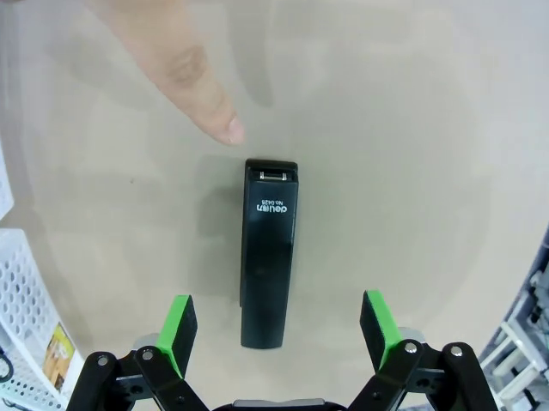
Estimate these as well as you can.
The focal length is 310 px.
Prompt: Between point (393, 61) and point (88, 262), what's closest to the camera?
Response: point (393, 61)

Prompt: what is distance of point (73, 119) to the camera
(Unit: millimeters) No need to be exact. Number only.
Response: 172

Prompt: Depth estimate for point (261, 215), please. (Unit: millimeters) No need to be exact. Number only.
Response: 166

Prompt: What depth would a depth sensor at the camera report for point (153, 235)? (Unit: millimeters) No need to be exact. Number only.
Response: 212

